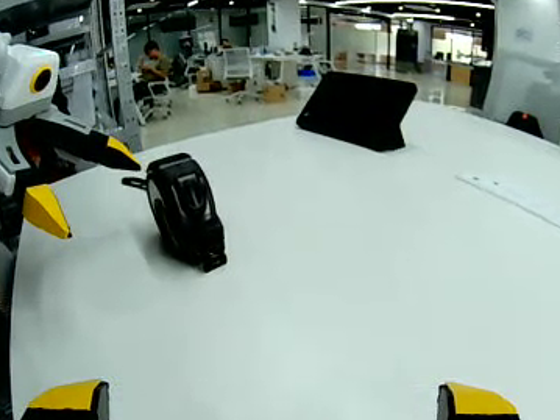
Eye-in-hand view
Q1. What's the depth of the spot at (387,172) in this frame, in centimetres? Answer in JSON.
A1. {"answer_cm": 45.5}

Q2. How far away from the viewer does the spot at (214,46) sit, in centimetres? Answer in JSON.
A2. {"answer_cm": 516.2}

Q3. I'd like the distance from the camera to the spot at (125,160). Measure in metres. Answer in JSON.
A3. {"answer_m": 0.312}

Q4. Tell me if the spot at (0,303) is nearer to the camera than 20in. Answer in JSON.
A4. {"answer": true}

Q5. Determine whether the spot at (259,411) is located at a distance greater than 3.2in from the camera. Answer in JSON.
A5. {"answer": true}

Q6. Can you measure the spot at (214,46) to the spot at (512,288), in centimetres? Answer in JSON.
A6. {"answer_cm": 587.7}

